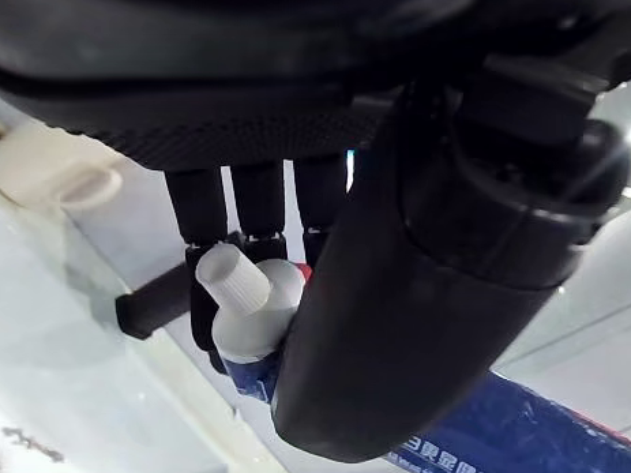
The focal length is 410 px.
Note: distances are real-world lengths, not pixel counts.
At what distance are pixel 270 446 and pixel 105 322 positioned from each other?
327mm

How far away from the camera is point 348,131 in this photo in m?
0.07

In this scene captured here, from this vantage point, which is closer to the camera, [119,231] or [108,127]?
[108,127]

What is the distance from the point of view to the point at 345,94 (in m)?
0.05

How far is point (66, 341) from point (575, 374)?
73.1 cm

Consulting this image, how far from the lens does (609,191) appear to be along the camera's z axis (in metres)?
0.04

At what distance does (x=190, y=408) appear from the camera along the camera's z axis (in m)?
0.48

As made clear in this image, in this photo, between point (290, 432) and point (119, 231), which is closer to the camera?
point (290, 432)

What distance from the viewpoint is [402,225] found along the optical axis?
0.04 m

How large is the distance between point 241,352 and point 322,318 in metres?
0.05

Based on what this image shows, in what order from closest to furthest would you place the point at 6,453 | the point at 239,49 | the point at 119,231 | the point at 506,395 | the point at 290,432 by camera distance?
the point at 239,49
the point at 290,432
the point at 506,395
the point at 6,453
the point at 119,231

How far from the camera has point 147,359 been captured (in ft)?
1.50

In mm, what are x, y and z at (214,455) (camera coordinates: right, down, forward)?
(-125, 272, 475)

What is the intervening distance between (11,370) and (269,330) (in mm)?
427

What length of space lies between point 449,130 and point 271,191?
3.65 inches

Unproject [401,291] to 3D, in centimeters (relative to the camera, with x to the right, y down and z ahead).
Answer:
(1.0, 0.7, 4.8)

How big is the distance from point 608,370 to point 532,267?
0.79m

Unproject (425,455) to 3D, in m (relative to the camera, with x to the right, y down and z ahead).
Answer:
(0.027, 0.054, 0.097)

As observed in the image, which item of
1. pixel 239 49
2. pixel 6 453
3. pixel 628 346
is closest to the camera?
pixel 239 49

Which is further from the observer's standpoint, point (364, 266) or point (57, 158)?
point (57, 158)

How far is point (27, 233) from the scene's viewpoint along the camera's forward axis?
0.39 m

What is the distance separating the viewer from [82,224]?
477mm

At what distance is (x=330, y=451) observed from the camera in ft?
0.24
